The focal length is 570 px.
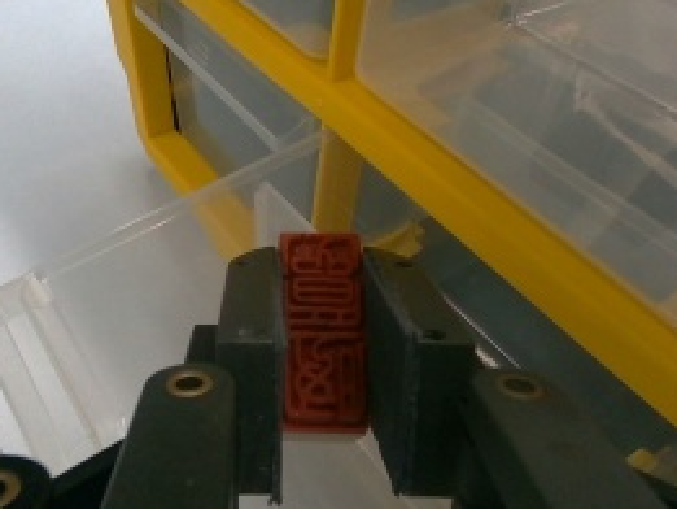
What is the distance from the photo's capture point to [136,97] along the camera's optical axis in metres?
0.261

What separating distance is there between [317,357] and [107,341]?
6.43 inches

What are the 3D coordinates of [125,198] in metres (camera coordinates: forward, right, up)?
(0.281, -0.110, 0.029)

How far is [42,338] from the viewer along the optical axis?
0.361ft

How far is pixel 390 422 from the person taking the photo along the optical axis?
3.23 inches

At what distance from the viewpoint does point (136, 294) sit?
9.59 inches

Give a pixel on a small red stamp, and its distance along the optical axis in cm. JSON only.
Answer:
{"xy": [322, 336], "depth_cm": 9.6}

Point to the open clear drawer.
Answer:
(112,305)

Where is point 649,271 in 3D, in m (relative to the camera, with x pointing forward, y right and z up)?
(0.110, 0.056, -0.003)

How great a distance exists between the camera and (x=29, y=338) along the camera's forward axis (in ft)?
0.375

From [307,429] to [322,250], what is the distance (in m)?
0.037

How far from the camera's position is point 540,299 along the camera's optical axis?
0.122 metres

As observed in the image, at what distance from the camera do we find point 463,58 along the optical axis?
0.397ft

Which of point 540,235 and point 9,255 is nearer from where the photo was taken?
point 540,235

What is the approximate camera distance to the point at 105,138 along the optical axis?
0.309 meters

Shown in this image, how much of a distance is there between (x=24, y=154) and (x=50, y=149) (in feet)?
0.046

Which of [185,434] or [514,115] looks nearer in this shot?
[185,434]

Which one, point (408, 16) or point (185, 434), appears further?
point (408, 16)

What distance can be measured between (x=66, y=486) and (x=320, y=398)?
42mm
